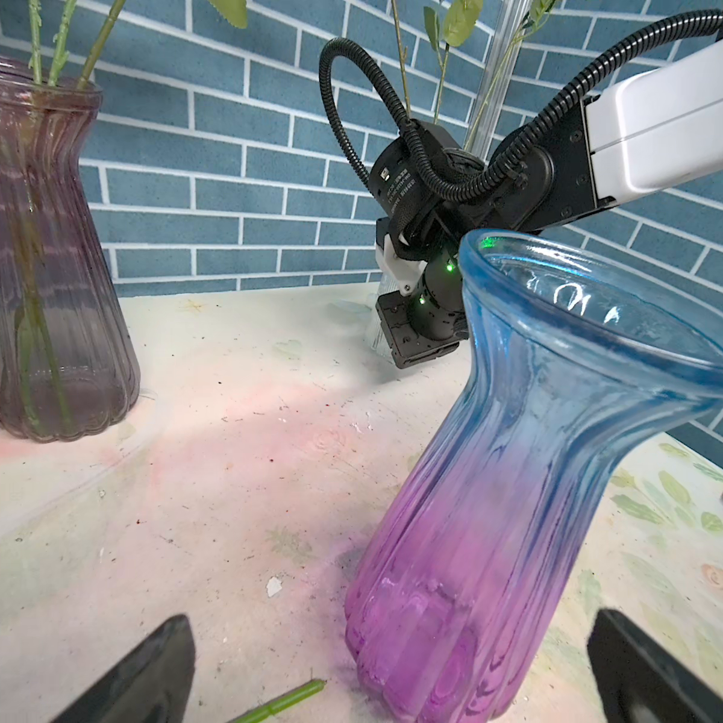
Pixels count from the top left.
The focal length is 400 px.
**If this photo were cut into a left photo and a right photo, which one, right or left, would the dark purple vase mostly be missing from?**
Right.

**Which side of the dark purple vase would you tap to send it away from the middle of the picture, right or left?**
Right.

